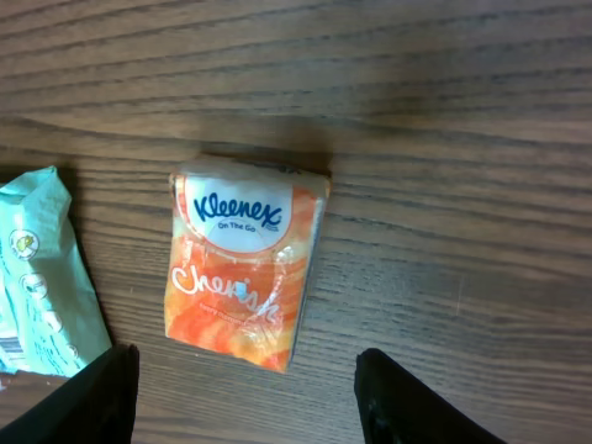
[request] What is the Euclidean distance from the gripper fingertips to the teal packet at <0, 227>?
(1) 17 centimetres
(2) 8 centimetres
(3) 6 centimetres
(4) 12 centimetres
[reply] 4
